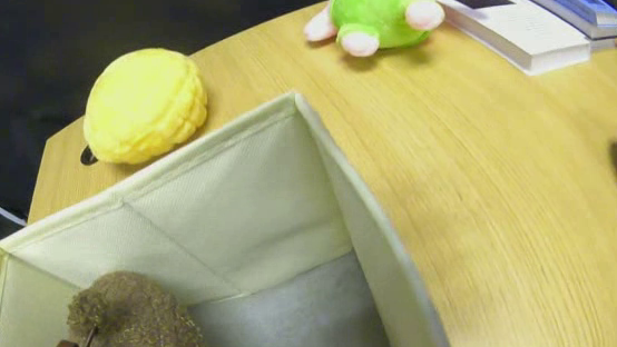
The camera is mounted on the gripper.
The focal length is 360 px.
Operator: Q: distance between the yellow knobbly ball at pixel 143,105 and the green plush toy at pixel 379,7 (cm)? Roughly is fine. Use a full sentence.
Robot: The real-world distance between the yellow knobbly ball at pixel 143,105 and the green plush toy at pixel 379,7 is approximately 28 cm.
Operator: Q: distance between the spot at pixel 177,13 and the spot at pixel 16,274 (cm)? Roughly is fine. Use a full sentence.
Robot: The real-world distance between the spot at pixel 177,13 and the spot at pixel 16,274 is approximately 59 cm.
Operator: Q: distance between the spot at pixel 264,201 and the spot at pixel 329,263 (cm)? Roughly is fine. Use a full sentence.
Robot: The real-world distance between the spot at pixel 264,201 and the spot at pixel 329,263 is approximately 10 cm.
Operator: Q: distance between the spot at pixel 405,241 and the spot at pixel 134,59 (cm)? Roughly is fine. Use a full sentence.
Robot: The real-world distance between the spot at pixel 405,241 and the spot at pixel 134,59 is approximately 36 cm.
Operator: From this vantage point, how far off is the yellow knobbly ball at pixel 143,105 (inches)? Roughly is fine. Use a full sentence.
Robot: The depth of the yellow knobbly ball at pixel 143,105 is 14 in.
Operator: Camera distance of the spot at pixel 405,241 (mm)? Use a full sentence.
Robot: The spot at pixel 405,241 lies at roughly 274 mm from the camera.
